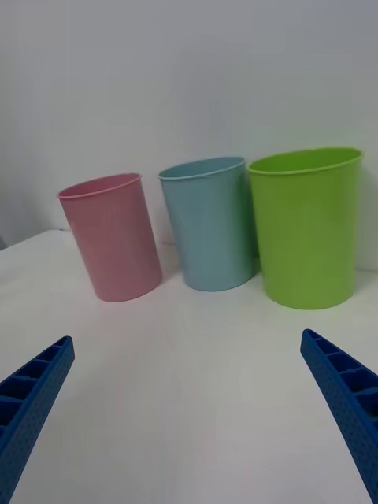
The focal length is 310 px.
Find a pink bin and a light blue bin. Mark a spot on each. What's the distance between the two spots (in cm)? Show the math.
Pink bin: pixel (112, 228), depth ≈ 54.8 cm
Light blue bin: pixel (210, 214), depth ≈ 49.8 cm
Difference in the image plane ≈ 17.1 cm
Depth difference = 54.8 - 49.8 = 5.0 cm
Straight-line distance = √(difference in the image plane² + depth difference²) = √(17.1² + 5.0²) = 17.8 cm
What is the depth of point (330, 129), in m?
0.461
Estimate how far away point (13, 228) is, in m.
1.324
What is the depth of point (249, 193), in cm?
53.3
